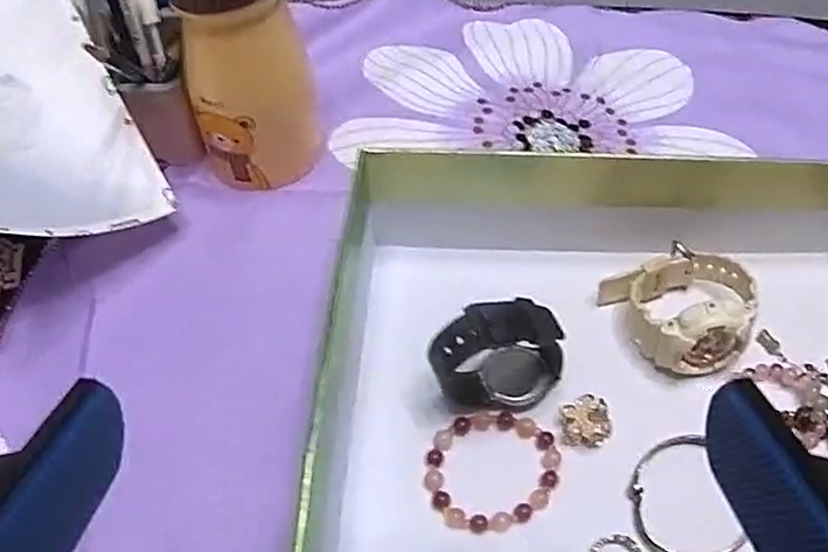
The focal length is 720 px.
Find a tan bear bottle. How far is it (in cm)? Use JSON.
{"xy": [245, 62], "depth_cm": 35.6}
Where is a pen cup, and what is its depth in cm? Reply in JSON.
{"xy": [161, 110], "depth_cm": 39.3}
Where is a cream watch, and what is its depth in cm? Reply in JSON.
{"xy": [700, 336], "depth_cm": 29.6}
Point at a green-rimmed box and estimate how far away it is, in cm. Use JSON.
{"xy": [440, 231], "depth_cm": 36.7}
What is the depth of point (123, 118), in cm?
38.3
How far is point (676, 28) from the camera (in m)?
0.513
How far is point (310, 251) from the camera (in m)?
0.383
